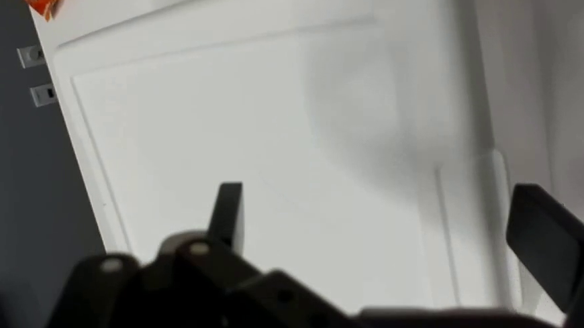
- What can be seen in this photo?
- White panel, black gripper, dark grey area with small light fittings, bit of something orange
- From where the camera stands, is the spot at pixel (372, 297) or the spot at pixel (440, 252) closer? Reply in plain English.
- Of the spot at pixel (372, 297) and the spot at pixel (440, 252), the shallower in depth is the spot at pixel (440, 252).
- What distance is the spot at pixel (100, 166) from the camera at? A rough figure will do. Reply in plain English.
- The photo places the spot at pixel (100, 166) at a depth of 15 in.
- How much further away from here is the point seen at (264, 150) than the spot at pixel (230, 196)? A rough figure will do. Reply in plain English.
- The range offset of the point seen at (264, 150) beyond the spot at pixel (230, 196) is 4 in.
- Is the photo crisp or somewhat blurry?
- Somewhat blurry
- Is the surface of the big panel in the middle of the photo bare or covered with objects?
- Bare
